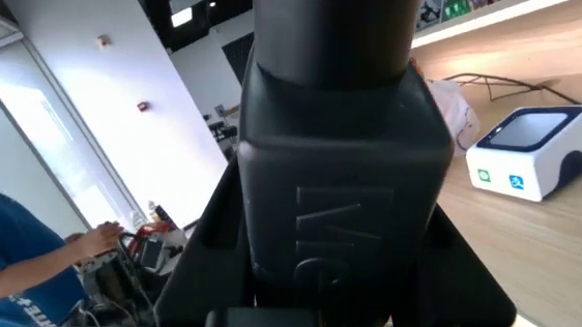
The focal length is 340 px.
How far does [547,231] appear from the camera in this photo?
1.101ft

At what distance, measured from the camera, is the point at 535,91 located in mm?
658

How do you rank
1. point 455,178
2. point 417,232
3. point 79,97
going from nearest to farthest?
point 417,232 → point 455,178 → point 79,97

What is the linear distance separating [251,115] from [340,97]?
1.7 centimetres

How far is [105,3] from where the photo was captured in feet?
9.500

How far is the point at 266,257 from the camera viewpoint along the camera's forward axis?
0.222ft

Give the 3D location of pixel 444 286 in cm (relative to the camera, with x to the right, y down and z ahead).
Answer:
(3.2, 2.6, 7.0)

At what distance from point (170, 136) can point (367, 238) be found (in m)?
3.341

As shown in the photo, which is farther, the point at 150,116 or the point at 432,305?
the point at 150,116

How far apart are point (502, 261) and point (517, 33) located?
575 mm

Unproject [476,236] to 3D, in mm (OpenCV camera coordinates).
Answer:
(212, 83, 379)

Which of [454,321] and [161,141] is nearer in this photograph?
[454,321]

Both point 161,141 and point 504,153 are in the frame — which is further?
point 161,141

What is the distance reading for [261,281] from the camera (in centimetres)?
7.3

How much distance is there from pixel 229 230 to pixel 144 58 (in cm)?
337.7

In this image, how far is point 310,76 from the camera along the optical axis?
0.060m

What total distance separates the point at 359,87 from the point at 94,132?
3452 mm

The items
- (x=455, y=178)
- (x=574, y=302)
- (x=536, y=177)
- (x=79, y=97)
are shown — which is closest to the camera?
(x=574, y=302)

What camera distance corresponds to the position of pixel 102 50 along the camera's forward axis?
2.922 metres

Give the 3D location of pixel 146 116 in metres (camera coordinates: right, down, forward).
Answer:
(-1.339, -0.435, 3.097)

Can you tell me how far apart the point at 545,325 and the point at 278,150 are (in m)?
0.315

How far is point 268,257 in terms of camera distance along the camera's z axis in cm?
6.8

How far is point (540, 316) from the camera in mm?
266
